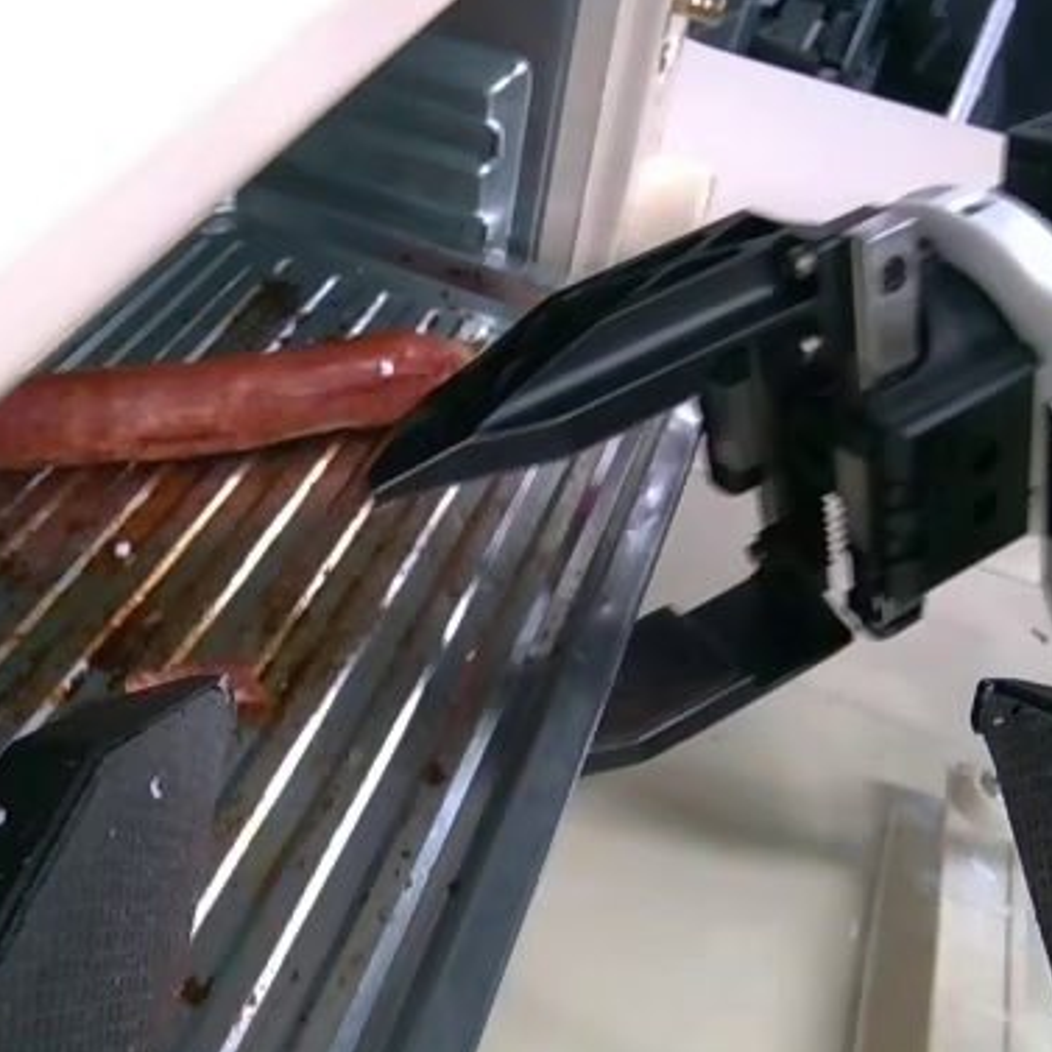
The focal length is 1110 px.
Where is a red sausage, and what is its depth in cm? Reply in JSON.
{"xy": [154, 411], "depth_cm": 22.8}
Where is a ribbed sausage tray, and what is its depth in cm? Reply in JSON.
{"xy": [433, 634], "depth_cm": 21.0}
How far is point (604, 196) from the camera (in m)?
0.267
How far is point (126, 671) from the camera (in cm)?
20.0
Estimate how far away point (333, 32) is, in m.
0.112
